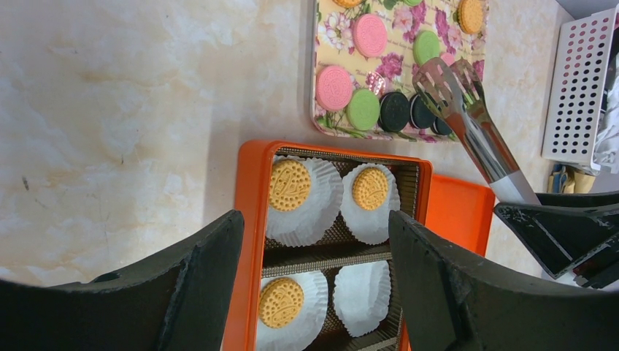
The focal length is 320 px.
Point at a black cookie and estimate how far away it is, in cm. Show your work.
Location: (394, 102)
Edge pixels: (394, 91), (394, 131)
Apparent size = 131 − 91 = 40 px
True size ≈ 4.6 cm
Depth = focal length × true size / apparent size = 320 × 4.6 / 40 = 36.8 cm
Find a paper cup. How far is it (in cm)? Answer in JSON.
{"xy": [297, 227], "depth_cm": 31.5}
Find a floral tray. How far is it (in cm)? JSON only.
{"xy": [431, 16], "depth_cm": 39.8}
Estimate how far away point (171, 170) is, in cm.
25.1
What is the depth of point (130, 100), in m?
0.23
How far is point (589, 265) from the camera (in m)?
0.27
